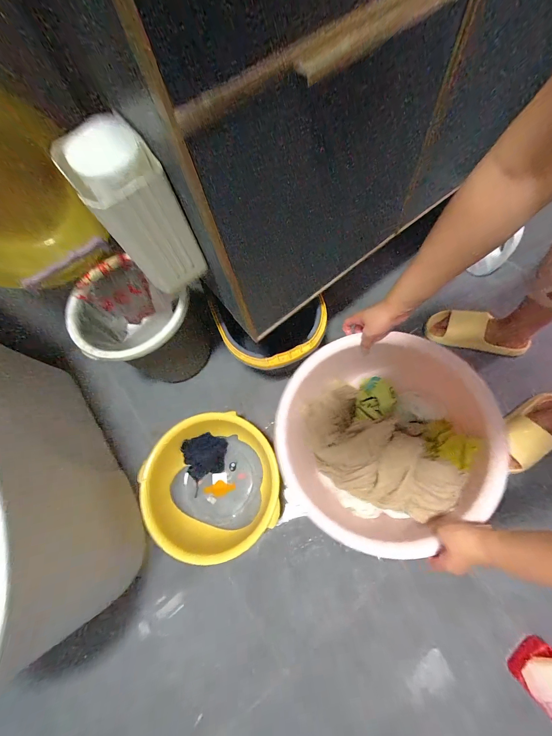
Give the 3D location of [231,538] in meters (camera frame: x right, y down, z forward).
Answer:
(-0.096, 0.364, 0.611)

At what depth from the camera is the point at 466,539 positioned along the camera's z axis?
380 mm

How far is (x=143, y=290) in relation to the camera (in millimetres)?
733

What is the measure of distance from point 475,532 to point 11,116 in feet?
2.73

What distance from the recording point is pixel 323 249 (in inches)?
20.27

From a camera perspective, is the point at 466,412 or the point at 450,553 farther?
the point at 466,412

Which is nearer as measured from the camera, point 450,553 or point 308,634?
point 450,553

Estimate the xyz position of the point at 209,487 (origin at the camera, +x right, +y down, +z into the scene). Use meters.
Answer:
(-0.162, 0.292, 0.700)

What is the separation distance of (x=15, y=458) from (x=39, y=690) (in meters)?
0.45

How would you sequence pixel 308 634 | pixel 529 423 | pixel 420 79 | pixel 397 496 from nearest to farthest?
pixel 420 79
pixel 397 496
pixel 308 634
pixel 529 423

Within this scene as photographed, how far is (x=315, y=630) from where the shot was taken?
0.56 meters

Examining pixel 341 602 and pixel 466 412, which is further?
pixel 341 602

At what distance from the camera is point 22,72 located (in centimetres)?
32.8

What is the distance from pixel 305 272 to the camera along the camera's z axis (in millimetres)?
533

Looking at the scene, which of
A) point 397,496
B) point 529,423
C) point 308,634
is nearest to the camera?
point 397,496

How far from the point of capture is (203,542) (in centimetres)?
59.3

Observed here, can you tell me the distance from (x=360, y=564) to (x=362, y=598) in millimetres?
57

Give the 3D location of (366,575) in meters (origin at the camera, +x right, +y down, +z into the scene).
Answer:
(0.190, 0.438, 0.603)

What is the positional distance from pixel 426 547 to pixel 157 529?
506 millimetres

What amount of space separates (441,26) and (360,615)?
0.90 m

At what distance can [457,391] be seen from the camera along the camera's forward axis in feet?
1.77

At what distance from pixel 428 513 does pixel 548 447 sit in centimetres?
35.0

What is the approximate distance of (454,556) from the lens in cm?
39.5
